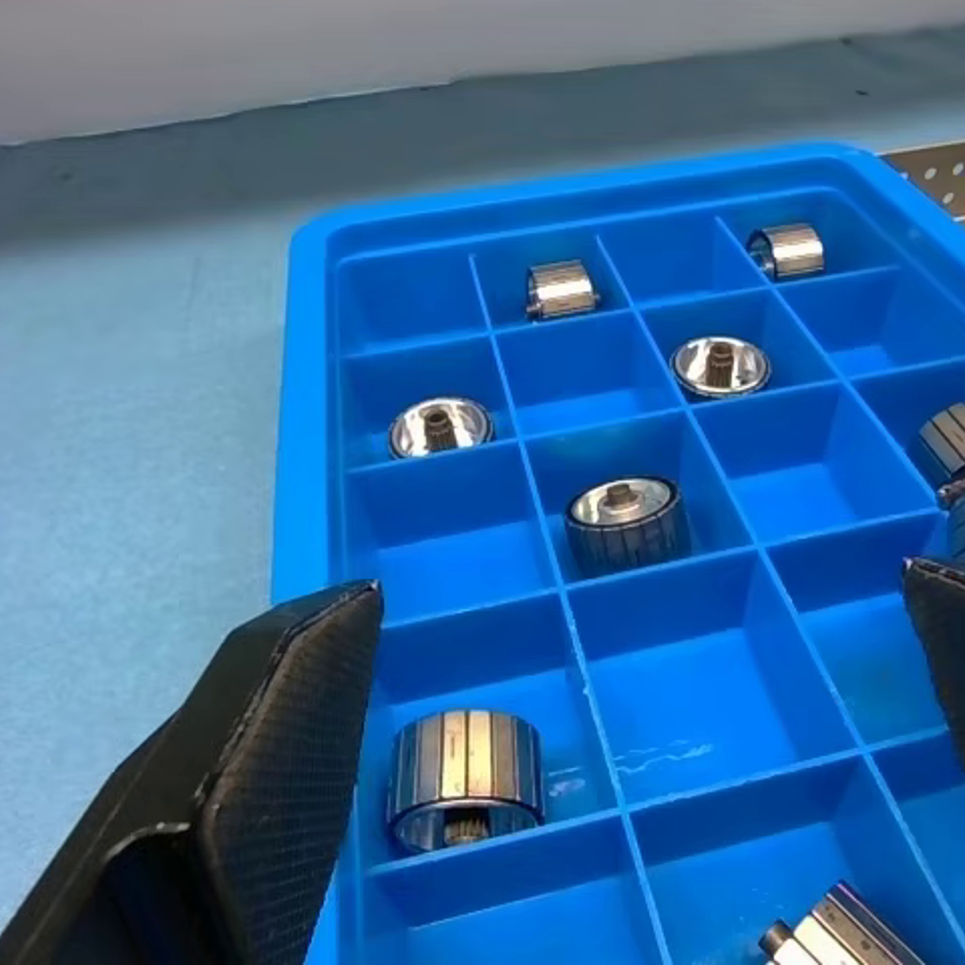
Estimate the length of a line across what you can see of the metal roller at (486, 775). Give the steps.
Actual span ≈ 3.6 cm
Opposite edges: (390, 786), (542, 770)
Apparent span = √((542 − 390)² + (786 − 770)²) = 153 px
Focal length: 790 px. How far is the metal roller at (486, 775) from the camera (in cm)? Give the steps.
Distance from the camera = focal length × actual span / apparent span = 790 × 3.6 / 153 = 18.6 cm
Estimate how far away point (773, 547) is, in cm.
21.9
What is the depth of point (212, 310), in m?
0.38
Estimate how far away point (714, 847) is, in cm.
19.3
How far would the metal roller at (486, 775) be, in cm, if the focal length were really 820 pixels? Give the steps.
Distance from the camera = focal length × actual span / apparent span = 820 × 3.6 / 153 = 19.3 cm
